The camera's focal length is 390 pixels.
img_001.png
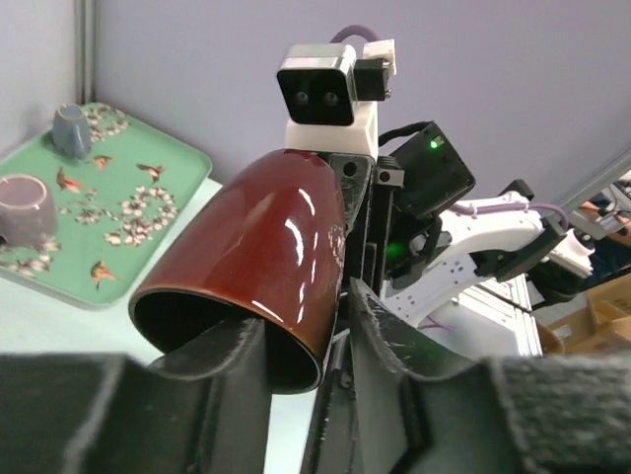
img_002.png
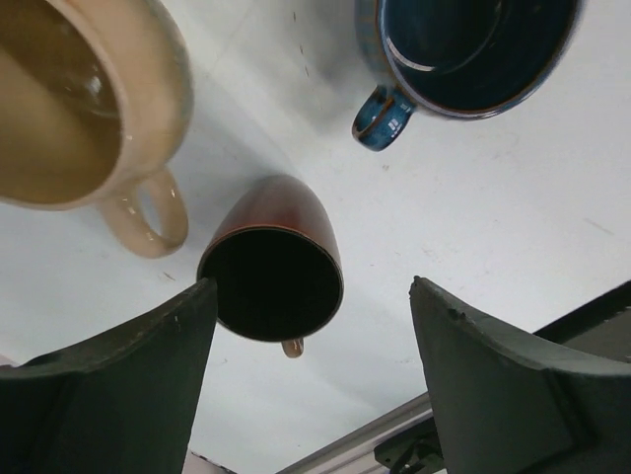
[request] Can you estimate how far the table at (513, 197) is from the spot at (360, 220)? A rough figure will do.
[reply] approx. 10 cm
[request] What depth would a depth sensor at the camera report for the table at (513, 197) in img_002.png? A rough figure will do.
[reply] approx. 25 cm
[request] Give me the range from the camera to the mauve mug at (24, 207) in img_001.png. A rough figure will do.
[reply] approx. 57 cm
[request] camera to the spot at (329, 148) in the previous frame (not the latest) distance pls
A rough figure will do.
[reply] approx. 24 cm
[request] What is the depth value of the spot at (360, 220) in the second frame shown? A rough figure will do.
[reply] approx. 26 cm
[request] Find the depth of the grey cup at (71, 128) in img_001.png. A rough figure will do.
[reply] approx. 72 cm
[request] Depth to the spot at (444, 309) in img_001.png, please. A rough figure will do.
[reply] approx. 99 cm
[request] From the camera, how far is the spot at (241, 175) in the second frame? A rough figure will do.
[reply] approx. 24 cm
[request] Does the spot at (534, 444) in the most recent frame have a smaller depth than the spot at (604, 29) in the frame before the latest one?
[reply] yes
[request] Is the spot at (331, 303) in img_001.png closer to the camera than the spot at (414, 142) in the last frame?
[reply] yes
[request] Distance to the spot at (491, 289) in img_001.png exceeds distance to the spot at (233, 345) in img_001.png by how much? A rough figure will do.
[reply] approx. 105 cm
